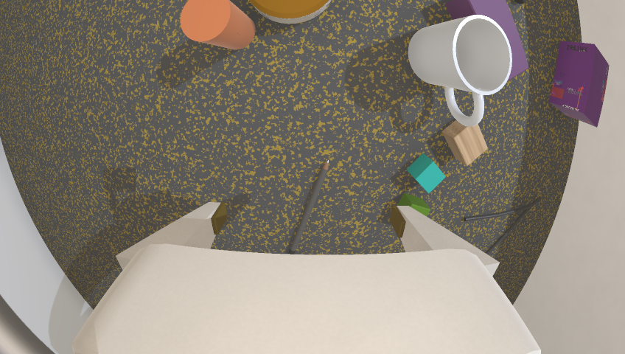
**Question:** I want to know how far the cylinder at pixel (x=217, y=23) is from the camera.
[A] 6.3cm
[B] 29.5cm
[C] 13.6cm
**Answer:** [C]

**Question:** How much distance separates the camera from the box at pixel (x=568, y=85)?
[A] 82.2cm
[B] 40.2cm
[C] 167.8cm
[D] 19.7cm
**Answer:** [D]

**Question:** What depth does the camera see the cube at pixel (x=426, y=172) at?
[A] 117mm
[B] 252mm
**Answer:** [B]

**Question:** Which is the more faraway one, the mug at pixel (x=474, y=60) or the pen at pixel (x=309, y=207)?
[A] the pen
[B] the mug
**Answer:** [A]

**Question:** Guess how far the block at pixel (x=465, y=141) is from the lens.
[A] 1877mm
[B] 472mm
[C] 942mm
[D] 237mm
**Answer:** [D]

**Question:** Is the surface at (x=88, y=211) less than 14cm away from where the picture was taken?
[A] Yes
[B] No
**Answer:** [B]

